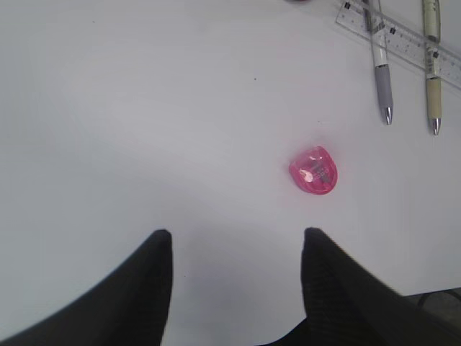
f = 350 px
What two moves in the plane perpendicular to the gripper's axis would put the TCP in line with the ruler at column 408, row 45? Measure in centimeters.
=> right 16.6, up 5.4
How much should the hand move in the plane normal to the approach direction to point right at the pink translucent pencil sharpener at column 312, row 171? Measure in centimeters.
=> right 6.9, down 4.9
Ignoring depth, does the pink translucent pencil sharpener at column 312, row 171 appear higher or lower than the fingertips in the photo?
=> higher
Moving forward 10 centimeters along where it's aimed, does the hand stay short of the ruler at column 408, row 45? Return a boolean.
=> true
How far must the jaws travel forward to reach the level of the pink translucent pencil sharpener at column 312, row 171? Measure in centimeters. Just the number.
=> 19.1
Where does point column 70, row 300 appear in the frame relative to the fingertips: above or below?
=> below
